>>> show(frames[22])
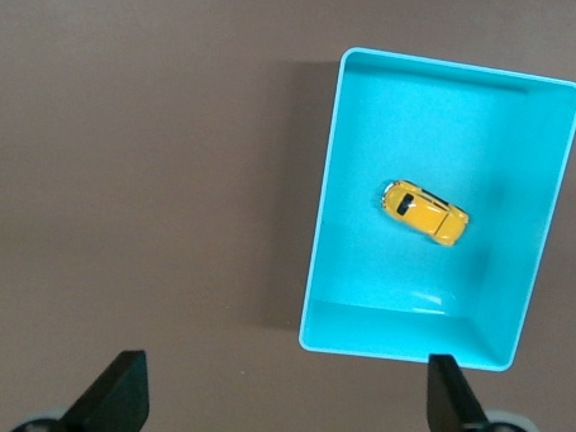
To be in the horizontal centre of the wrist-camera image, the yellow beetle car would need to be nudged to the left.
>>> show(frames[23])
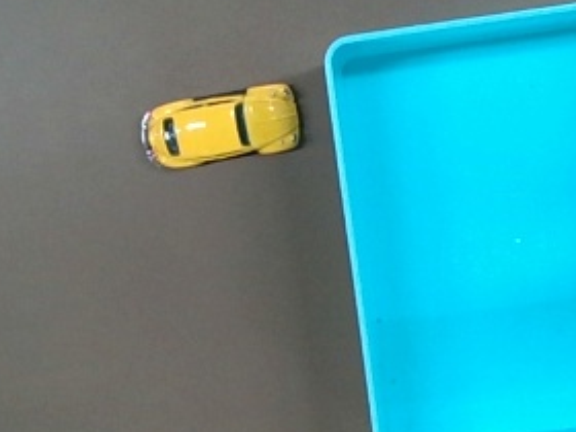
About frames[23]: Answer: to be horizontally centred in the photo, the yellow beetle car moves right.
